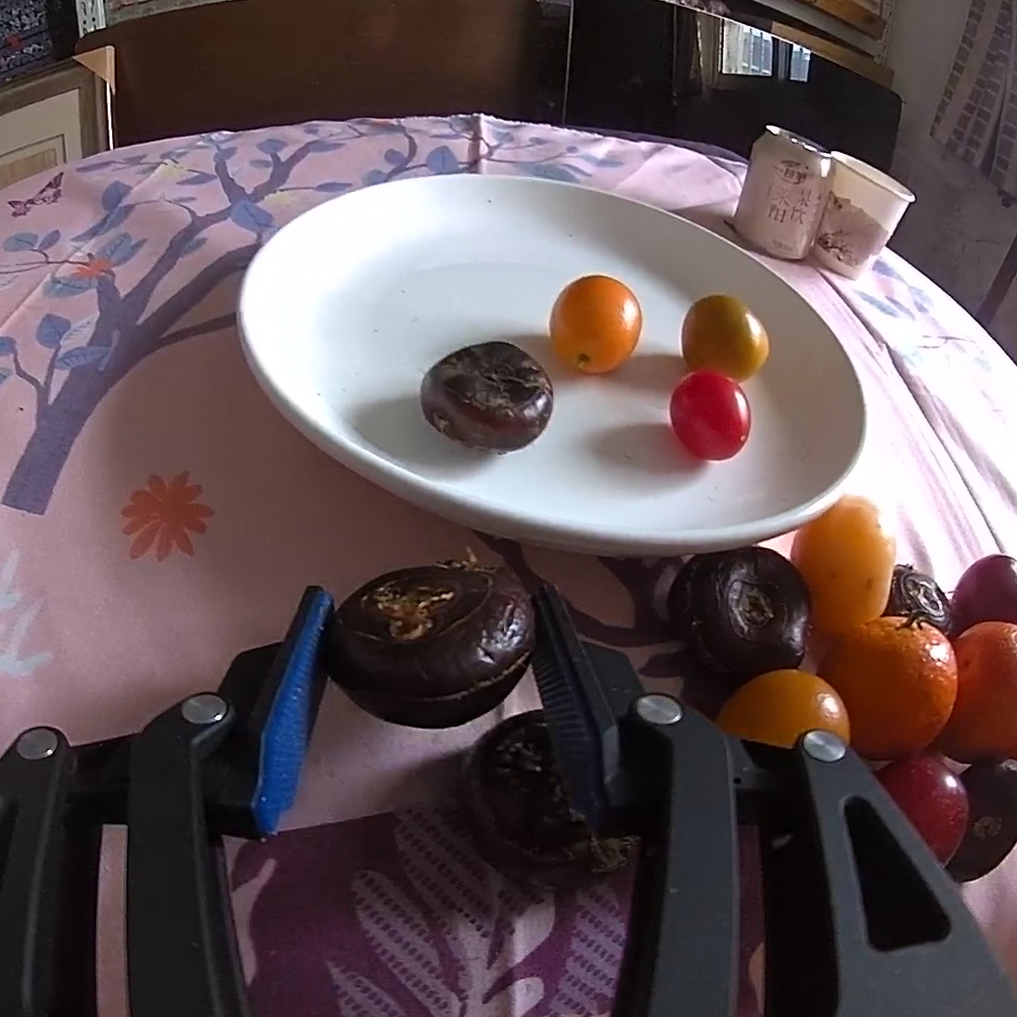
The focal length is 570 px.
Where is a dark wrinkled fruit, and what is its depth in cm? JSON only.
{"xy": [485, 397], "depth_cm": 16.6}
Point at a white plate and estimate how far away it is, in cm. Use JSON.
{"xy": [392, 276], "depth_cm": 25.5}
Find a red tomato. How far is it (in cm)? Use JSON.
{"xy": [707, 405], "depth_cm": 17.3}
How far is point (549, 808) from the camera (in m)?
0.096
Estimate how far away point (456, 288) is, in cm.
25.6
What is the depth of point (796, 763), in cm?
6.2
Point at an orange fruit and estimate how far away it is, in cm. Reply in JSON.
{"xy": [594, 317], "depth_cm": 19.6}
